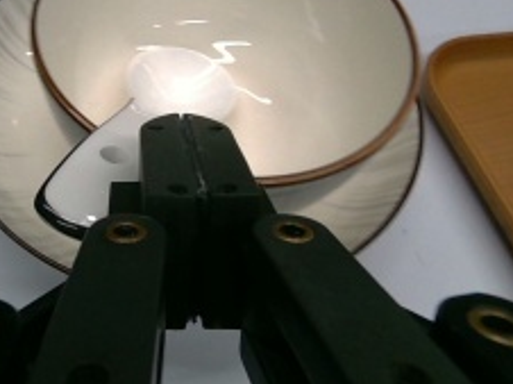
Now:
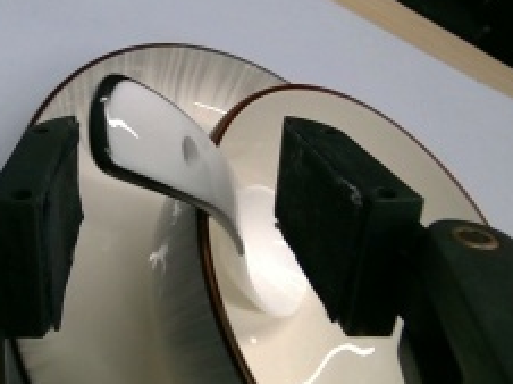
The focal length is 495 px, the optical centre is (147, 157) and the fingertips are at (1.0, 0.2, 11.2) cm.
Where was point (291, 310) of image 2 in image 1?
[228, 109]
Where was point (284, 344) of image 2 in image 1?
[254, 131]
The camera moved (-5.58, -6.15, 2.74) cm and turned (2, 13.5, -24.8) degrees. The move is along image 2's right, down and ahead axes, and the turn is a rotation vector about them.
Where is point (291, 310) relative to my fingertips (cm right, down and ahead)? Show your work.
Same point in image 1: (228, 109)
Lens distortion: small
Corrected for the turn = (228, 109) rotated by (-2, -13.5, 24.8) degrees = (123, 140)
Disparity in y = 140 − 310 = -170 px
Pixels from centre = 140 − 157 = -17 px
Depth = (focal length × move down − pixels from centre × move ahead) ÷ disparity = (495 × (-6.15) − (-17) × 2.74) ÷ (-170) = (-3044.25 − (-46.58)) ÷ (-170) = -2997.67 ÷ (-170) = 17.6 cm
Right of the camera = (x − centre x) × depth ÷ focal length = (291 − 147) × 17.6 ÷ 495 = 5.1 cm
Down from the camera = (y − centre y) × depth ÷ focal length = (310 − 157) × 17.6 ÷ 495 = 5.4 cm
From the fingertips = (right, down, depth) − fingertips = (5.1, 5.4, 17.6) − (1.0, 0.2, 11.2) = (4.1, 5.2, 6.4) cm
Between the fingers? no
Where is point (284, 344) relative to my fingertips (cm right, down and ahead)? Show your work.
Same point in image 1: (254, 131)
Lens distortion: small
Corrected for the turn = (254, 131) rotated by (-2, -13.5, 24.8) degrees = (137, 170)
Disparity in y = 170 − 344 = -174 px
Pixels from centre = 170 − 157 = 13 px
Depth = (focal length × move down − pixels from centre × move ahead) ÷ disparity = (495 × (-6.15) − 13 × 2.74) ÷ (-174) = (-3044.25 − 35.62) ÷ (-174) = -3079.87 ÷ (-174) = 17.7 cm
Right of the camera = (x − centre x) × depth ÷ focal length = (284 − 147) × 17.7 ÷ 495 = 4.9 cm
Down from the camera = (y − centre y) × depth ÷ focal length = (344 − 157) × 17.7 ÷ 495 = 6.7 cm
From the fingertips = (right, down, depth) − fingertips = (4.9, 6.7, 17.7) − (1.0, 0.2, 11.2) = (3.9, 6.5, 6.5) cm
Between the fingers? no
